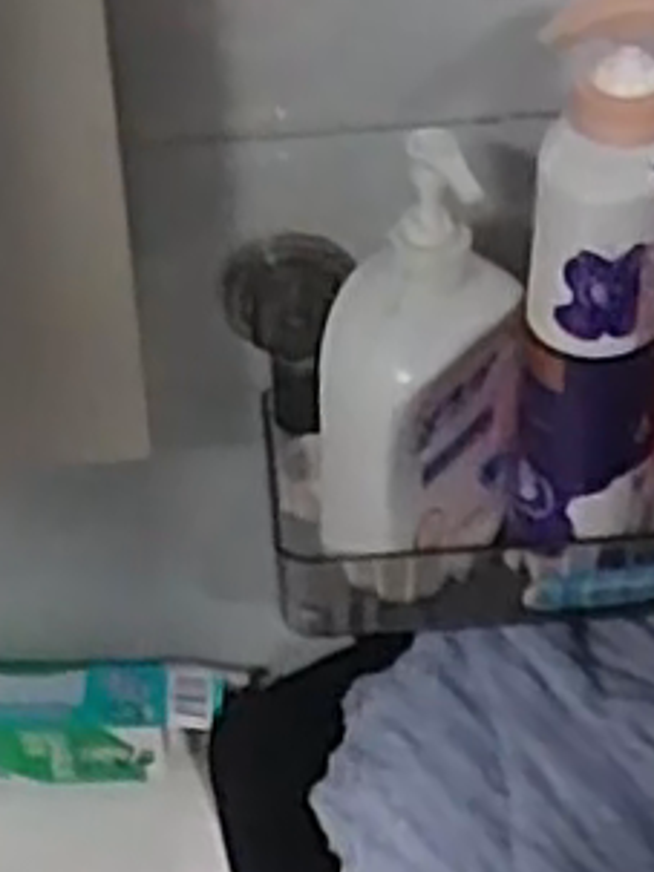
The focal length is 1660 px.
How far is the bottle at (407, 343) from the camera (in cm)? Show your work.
Edges: (426, 127), (415, 554)
Physical span ≈ 16.2 cm
Apparent span = √((426 - 415)² + (554 - 127)²) = 427 px
Distance from the camera = focal length × physical span / apparent span = 1660 × 16.2 / 427 = 63.0 cm
